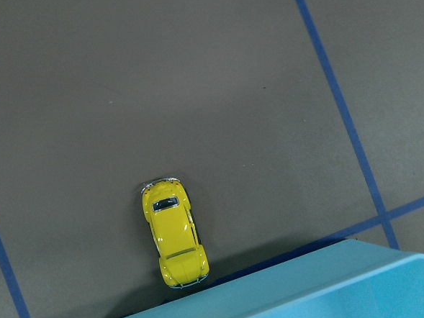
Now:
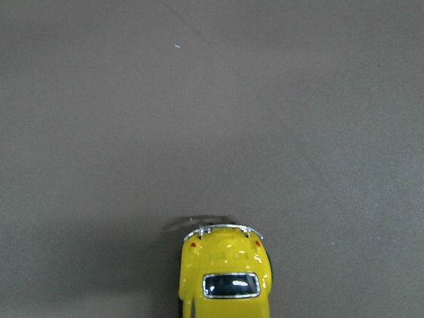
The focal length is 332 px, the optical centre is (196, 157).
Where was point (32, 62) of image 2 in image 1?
[43, 131]
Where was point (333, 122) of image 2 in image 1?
[201, 114]
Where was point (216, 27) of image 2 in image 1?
[127, 86]
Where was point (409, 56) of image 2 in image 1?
[229, 68]
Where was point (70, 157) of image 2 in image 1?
[75, 171]
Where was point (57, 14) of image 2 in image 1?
[48, 104]
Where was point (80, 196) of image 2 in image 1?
[86, 189]
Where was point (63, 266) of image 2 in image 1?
[88, 226]
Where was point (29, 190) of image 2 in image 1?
[60, 193]
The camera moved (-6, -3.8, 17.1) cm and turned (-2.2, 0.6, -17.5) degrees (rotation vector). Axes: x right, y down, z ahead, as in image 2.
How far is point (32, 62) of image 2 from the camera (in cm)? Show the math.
In image 1: (43, 131)
Lens distortion: small
Without the rotation = (43, 131) rotated by (2.2, -0.6, 17.5) degrees = (55, 72)
Parallax in x = 55 - 32 = 23 px
Pixels from centre = 55 - 196 = -141 px
Depth = (focal length * move right - pixels from centre * move ahead) / parallax = (332 * (-6) - (-141) * 17.1) / 23 = (-1992 - (-2411.1)) / 23 = 419.1 / 23 = 18.2 cm
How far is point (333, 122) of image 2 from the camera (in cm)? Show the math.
In image 1: (201, 114)
Lens distortion: small
Without the rotation = (201, 114) rotated by (2.2, -0.6, 17.5) degrees = (212, 104)
Parallax in x = 212 - 333 = -121 px
Pixels from centre = 212 - 196 = 16 px
Depth = (focal length * move right - pixels from centre * move ahead) / parallax = (332 * (-6) - 16 * 17.1) / (-121) = (-1992 - 273.6) / (-121) = -2265.6 / (-121) = 18.7 cm
